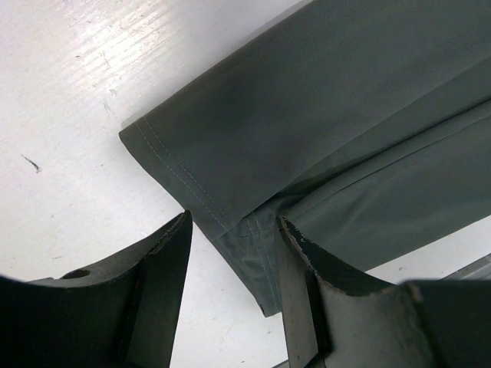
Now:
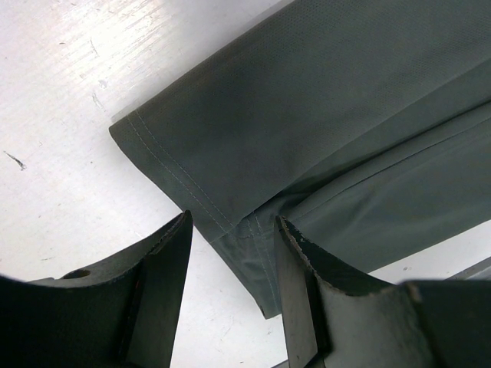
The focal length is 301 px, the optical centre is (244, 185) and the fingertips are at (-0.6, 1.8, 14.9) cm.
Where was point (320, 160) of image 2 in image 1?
[314, 163]
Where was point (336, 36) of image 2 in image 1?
[328, 48]
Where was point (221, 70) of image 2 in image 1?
[222, 80]
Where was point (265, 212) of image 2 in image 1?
[263, 212]
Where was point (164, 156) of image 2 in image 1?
[169, 159]
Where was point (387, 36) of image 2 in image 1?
[374, 48]
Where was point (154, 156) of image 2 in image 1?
[160, 158]
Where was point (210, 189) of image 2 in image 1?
[212, 190]
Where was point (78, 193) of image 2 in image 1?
[89, 194]
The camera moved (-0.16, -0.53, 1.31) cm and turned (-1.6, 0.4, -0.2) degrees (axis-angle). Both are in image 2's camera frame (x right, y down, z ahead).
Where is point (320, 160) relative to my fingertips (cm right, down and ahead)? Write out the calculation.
Same point in image 1: (314, 163)
Lens distortion: small
With the camera's turn undone = (314, 163) rotated by (1.6, -0.4, 0.2) degrees = (312, 155)
Shift in x = 312 - 320 = -8 px, too small to triangulate
Depth ≈ 20.0 cm
Right of the camera = (x - centre x) · depth / focal length = (320 - 244) · 20.0 / 301 = 5.0 cm
Down from the camera = (y - centre y) · depth / focal length = (160 - 185) · 20.0 / 301 = -1.7 cm
Offset = (right, down, depth) - fingertips = (5.0, -1.7, 20.0) - (-0.6, 1.8, 14.9) = (5.6, -3.5, 5.1) cm
Between the fingers? no
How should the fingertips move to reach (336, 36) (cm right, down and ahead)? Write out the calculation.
Same point in image 1: (328, 48)
Lens distortion: small
With the camera's turn undone = (328, 48) rotated by (1.6, -0.4, 0.2) degrees = (327, 38)
Shift in x = 327 - 336 = -9 px, too small to triangulate
Depth ≈ 17.2 cm
Right of the camera = (x - centre x) · depth / focal length = (336 - 244) · 17.2 / 301 = 5.3 cm
Down from the camera = (y - centre y) · depth / focal length = (36 - 185) · 17.2 / 301 = -8.5 cm
Offset = (right, down, depth) - fingertips = (5.3, -8.5, 17.2) - (-0.6, 1.8, 14.9) = (5.9, -10.3, 2.3) cm
Between the fingers? no
